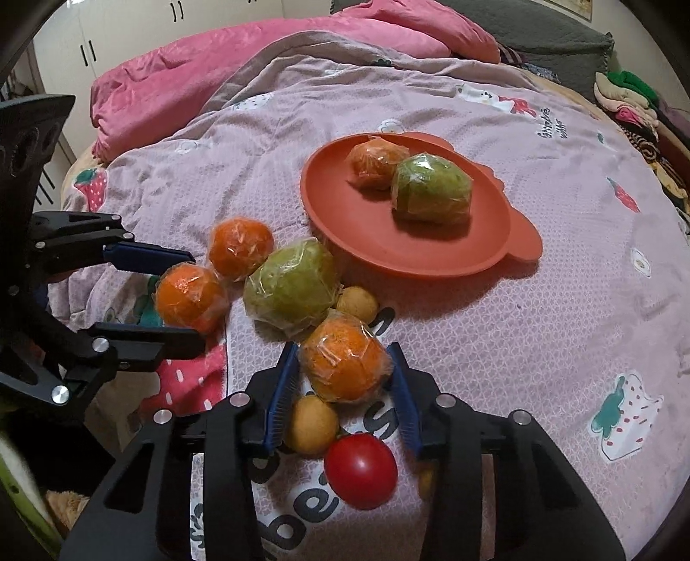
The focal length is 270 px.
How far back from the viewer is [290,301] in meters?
0.116

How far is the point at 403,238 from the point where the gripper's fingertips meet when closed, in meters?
0.080

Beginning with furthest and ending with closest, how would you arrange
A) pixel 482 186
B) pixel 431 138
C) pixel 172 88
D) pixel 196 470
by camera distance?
pixel 172 88 > pixel 431 138 > pixel 482 186 > pixel 196 470

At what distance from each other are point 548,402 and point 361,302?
0.107 m

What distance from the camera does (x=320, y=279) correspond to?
121mm

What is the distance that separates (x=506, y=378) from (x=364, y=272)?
0.290 ft

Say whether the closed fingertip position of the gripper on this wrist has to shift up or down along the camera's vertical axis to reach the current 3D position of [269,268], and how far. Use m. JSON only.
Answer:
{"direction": "up", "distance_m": 0.044}

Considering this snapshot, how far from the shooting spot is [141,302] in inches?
5.55

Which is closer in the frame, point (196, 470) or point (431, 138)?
point (196, 470)

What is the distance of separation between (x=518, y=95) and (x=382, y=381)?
621mm

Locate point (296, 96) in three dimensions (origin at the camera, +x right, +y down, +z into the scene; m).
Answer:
(-0.060, -0.244, 0.279)

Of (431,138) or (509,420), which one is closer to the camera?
(509,420)

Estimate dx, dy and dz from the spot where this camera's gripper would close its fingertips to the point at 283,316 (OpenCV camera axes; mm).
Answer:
(-27, -22, -12)

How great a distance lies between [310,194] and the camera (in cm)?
16.4

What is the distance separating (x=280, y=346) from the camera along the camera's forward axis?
5.03 inches

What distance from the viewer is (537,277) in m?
0.121

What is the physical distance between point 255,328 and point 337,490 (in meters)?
0.090

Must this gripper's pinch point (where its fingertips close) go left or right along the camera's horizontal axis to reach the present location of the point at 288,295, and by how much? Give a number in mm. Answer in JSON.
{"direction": "left", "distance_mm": 25}

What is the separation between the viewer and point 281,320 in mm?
118

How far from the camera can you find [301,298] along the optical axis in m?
0.117

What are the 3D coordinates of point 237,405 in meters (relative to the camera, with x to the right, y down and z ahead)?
(-0.033, 0.038, 0.072)

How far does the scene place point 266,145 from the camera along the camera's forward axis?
0.236 meters

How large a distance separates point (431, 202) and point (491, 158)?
0.122 meters

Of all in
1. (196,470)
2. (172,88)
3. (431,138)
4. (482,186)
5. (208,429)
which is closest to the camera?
(208,429)

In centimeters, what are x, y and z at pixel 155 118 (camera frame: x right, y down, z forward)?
(-29.6, -26.2, 27.7)

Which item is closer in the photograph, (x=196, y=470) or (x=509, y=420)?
(x=509, y=420)

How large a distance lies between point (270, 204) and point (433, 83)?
34.8cm
